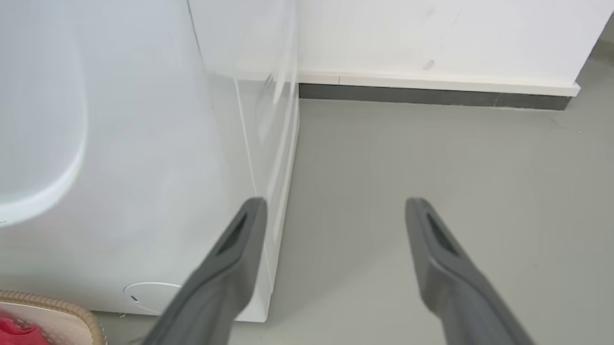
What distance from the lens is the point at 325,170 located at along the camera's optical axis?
29.00 inches

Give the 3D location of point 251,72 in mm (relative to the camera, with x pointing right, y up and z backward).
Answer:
(-50, 91, -328)

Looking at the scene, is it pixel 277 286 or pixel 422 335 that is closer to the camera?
pixel 422 335

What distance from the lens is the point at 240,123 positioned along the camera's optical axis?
0.974 ft

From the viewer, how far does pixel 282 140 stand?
0.565 meters

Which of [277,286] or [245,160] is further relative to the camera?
[277,286]

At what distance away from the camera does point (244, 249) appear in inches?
3.53

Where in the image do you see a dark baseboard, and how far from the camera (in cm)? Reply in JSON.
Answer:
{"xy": [433, 98], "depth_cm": 87.8}

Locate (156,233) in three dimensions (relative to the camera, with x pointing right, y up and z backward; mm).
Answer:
(-139, -56, -333)

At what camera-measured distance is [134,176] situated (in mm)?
278

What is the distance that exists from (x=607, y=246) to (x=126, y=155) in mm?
751

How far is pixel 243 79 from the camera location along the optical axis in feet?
0.990

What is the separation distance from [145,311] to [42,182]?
9.44 inches

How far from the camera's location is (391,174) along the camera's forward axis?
72.3cm

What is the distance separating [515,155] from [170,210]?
733 millimetres

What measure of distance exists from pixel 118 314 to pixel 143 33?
468 mm

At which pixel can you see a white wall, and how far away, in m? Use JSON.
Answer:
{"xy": [447, 6], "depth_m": 0.725}

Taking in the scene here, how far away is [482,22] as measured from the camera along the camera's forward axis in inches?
28.97

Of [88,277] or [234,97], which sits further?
[88,277]
